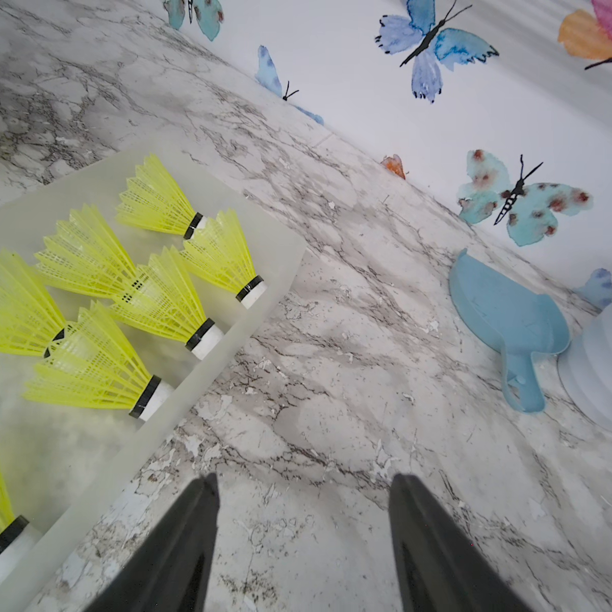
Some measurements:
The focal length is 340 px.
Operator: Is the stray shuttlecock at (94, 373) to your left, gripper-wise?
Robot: Yes.
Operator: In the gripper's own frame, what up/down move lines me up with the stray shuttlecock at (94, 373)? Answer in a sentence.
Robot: For the arm to point straight at the stray shuttlecock at (94, 373), its up/down shift in the gripper's own frame is 1.1 in down.
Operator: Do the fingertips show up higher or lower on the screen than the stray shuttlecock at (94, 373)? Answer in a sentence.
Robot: The fingertips are lower in the shot.
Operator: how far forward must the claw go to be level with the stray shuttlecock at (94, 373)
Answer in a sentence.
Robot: Along the tool axis, the stray shuttlecock at (94, 373) sits beyond the tool tip by 3.6 in.
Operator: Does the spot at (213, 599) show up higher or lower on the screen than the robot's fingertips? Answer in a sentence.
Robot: In the 2D image, the spot at (213, 599) appears lower than the robot's fingertips.
